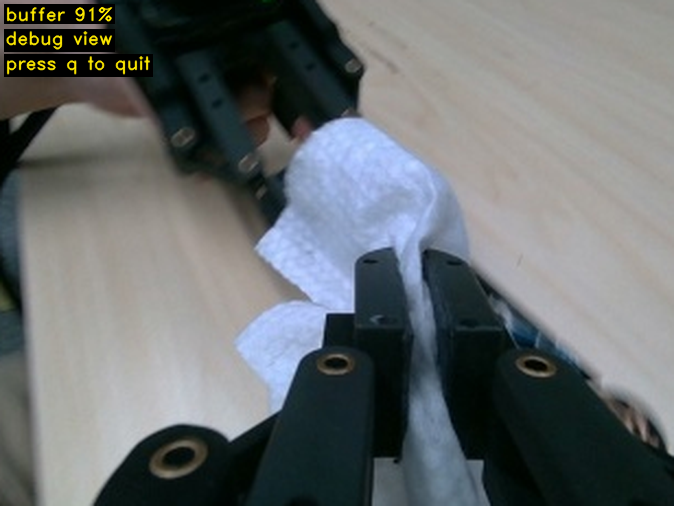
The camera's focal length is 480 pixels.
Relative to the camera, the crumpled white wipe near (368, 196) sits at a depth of 12 centimeters.
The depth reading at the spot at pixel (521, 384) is 6 centimeters.
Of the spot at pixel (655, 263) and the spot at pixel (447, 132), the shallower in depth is the spot at pixel (655, 263).
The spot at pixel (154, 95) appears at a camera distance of 16 centimeters.
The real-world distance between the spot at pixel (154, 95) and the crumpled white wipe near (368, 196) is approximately 9 centimeters.
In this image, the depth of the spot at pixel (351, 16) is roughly 42 centimeters.
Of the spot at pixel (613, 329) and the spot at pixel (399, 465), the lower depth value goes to the spot at pixel (399, 465).
